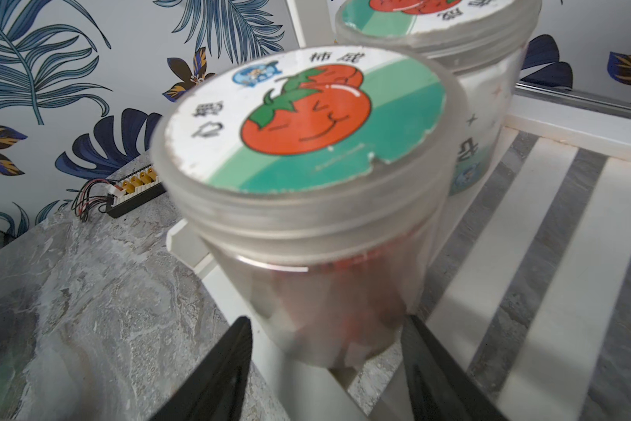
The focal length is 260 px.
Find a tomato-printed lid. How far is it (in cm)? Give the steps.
Pixel: (290, 124)
Endpoints: (164, 145), (445, 94)
Size in the image = sqrt((445 - 164)**2 + (145 - 94)**2) = 286 px
Real size ~ 8.1 cm
Distance = focal length * real size / size in the image = 260 * 8.1 / 286 = 7.4 cm
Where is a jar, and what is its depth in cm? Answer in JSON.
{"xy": [303, 153], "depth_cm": 6.3}
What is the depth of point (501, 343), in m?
0.103
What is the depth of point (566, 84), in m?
0.381
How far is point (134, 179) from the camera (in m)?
0.420
